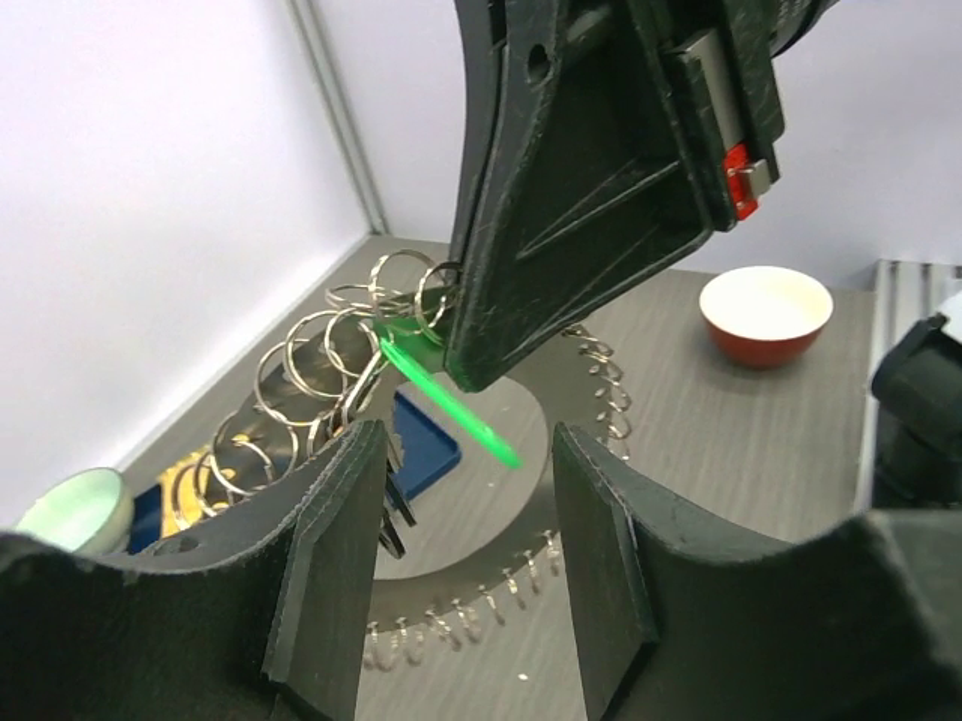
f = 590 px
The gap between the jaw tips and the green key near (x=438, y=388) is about 15 mm.
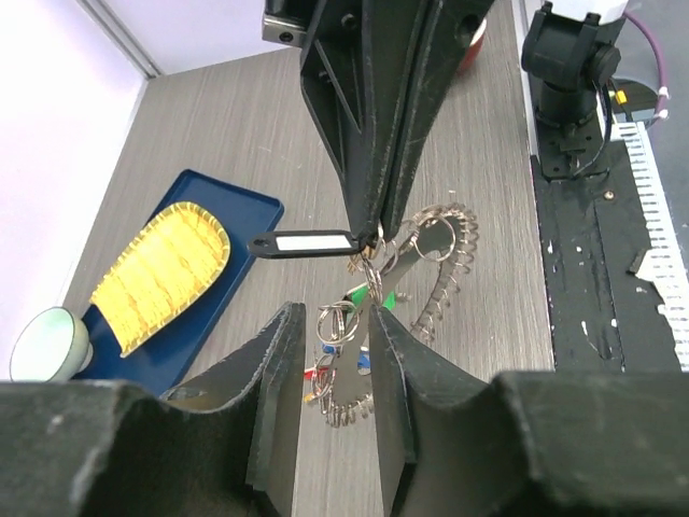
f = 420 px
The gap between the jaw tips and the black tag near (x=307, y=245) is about 34 mm.
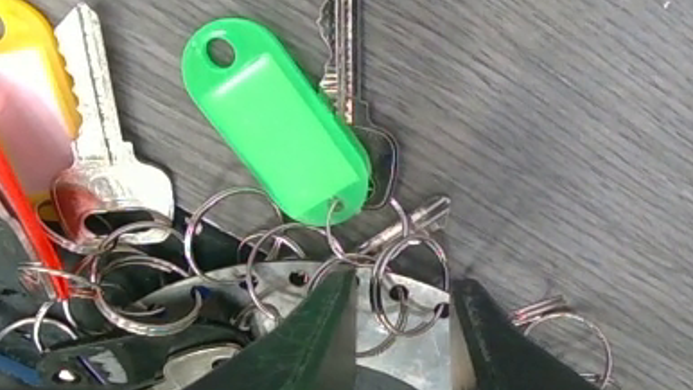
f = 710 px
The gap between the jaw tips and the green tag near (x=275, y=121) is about 45 mm.
